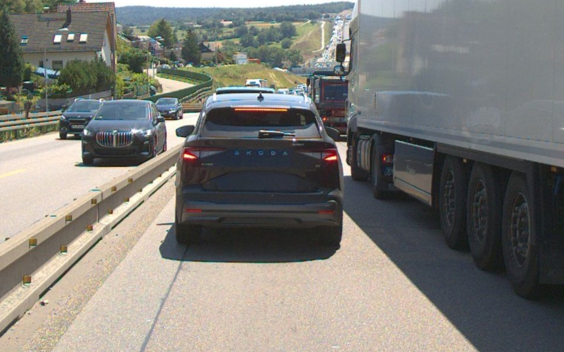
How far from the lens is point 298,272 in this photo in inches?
346

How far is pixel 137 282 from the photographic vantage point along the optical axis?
8191 millimetres

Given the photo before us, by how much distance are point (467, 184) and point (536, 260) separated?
248cm

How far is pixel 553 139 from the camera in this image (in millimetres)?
6839

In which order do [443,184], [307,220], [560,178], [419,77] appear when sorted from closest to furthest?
[560,178] → [307,220] → [443,184] → [419,77]

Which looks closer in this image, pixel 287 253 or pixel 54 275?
pixel 54 275

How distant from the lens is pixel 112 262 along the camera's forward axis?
9213 mm

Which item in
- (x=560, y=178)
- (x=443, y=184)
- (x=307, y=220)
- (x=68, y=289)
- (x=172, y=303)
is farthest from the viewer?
(x=443, y=184)

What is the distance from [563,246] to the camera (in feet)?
22.2

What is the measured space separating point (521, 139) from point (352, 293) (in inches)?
71.5

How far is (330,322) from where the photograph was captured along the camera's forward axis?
6.83 metres

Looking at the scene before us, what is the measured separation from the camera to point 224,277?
336 inches

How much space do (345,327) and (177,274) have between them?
9.04 ft

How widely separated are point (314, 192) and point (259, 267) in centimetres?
96

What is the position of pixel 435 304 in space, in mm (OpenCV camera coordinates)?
(1182, 942, 7381)

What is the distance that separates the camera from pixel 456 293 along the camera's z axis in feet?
25.8

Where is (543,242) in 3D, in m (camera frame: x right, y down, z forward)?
(2.07, 0.50, 7.56)

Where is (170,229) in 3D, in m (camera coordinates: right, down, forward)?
(-1.35, 0.62, 11.52)

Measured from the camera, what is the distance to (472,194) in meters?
9.55

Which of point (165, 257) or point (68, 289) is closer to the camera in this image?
point (68, 289)

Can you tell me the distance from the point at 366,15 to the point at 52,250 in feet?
34.5

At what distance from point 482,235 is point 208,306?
322 cm

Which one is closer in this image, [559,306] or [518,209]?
[559,306]
